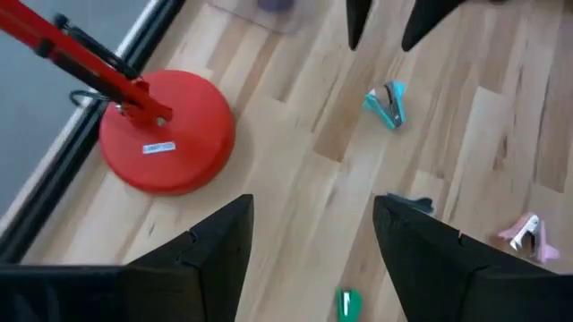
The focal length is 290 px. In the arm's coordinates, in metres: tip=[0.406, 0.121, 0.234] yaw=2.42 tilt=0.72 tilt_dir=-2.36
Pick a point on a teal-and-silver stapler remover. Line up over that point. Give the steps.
Teal-and-silver stapler remover: pixel (386, 102)
Where the gripper would land: (286, 255)
Error right in the picture ≈ 0.127 m
Error up in the picture ≈ 0.187 m
Picture right, in the arm's axes = (cos(yaw), sin(yaw)) = (cos(2.42), sin(2.42)) = (-0.751, 0.661)
Picture up, in the arm's axes = (-sin(yaw), cos(yaw)) = (-0.661, -0.751)
Move = error right · picture right + error up · picture up = 0.127 · (-0.751, 0.661) + 0.187 · (-0.661, -0.751) = (-0.219, -0.056) m
Goal = tip + move = (0.406, 0.121) + (-0.219, -0.056) = (0.187, 0.065) m
Distance to move = √((-0.219)² + (-0.056)²) = 0.226 m
Lined up before the move (within 0.02 m)? 0.226 ≥ 0.02, so no
